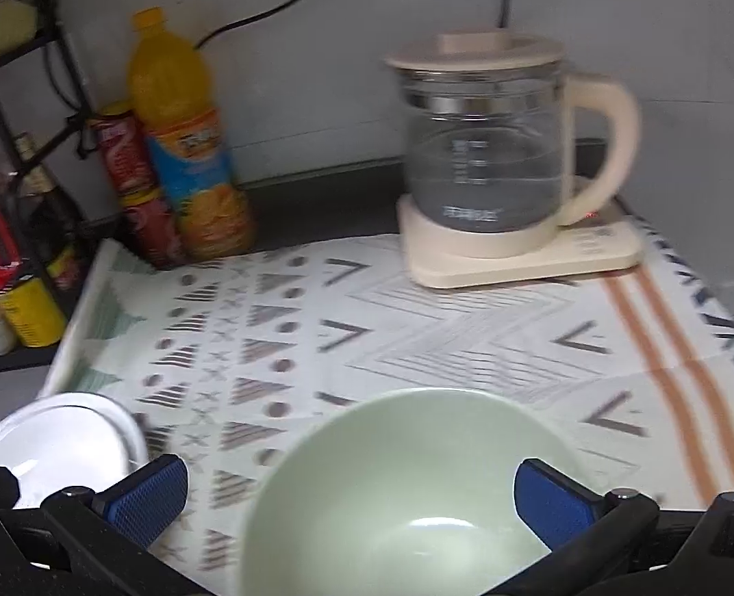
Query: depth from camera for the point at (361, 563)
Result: 22.9 centimeters
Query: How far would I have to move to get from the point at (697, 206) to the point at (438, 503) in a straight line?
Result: 61.9 centimeters
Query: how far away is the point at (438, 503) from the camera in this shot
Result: 24.2 centimeters
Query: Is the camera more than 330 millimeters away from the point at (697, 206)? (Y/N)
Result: Y
